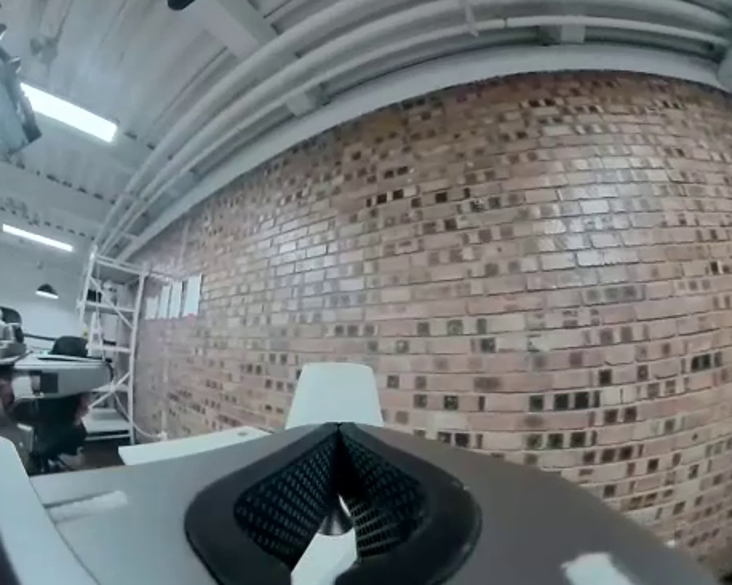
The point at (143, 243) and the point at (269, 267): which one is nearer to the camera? The point at (269, 267)
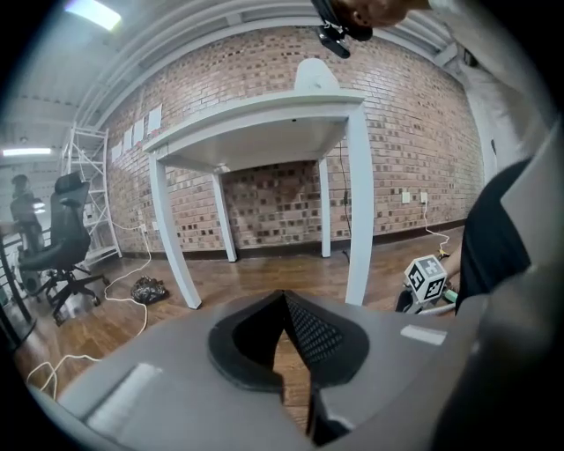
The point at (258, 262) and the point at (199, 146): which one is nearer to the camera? The point at (199, 146)
